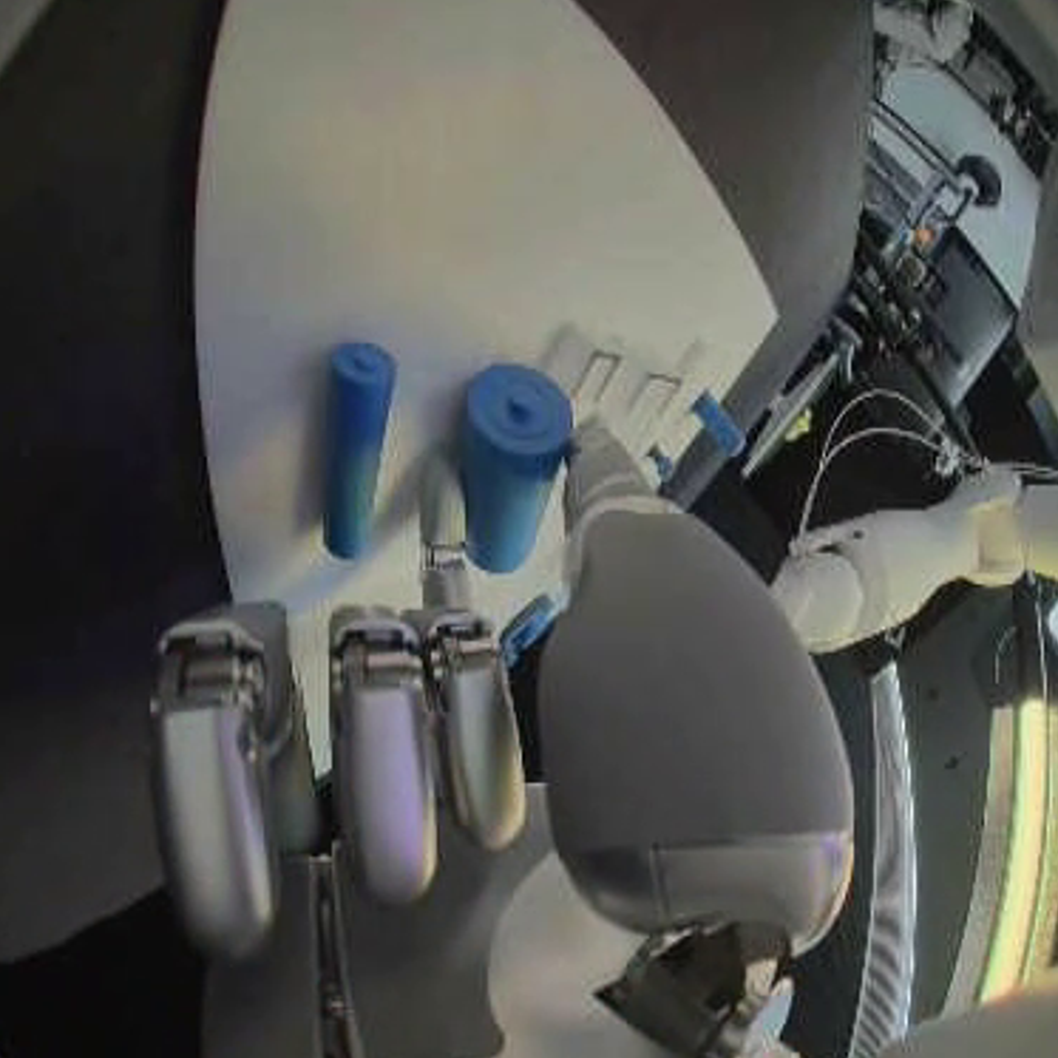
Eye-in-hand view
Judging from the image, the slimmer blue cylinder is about 4.9 centimeters long.
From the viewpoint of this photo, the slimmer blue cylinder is 7.9 centimeters away.
